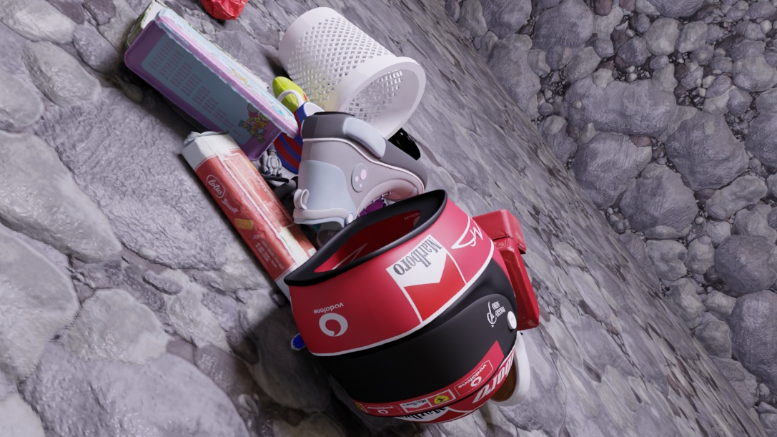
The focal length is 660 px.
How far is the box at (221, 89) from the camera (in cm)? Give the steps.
Edge pixels: (141, 15), (295, 135)
True span ≈ 23.5 cm
Apparent span = √((295 - 141)² + (135 - 15)²) = 195 px
Distance from the camera = focal length · true span / apparent span = 660 · 23.5 / 195 = 79.5 cm
